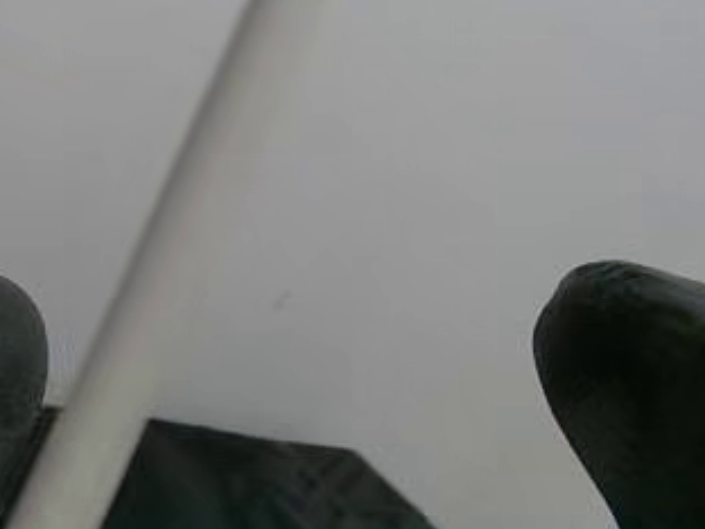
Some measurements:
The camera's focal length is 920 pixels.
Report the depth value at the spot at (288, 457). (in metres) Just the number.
0.790

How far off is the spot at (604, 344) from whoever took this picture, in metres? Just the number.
0.094

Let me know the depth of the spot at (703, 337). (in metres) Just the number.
0.081

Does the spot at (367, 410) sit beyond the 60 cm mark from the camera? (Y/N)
Y

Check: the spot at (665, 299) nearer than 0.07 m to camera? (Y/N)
N

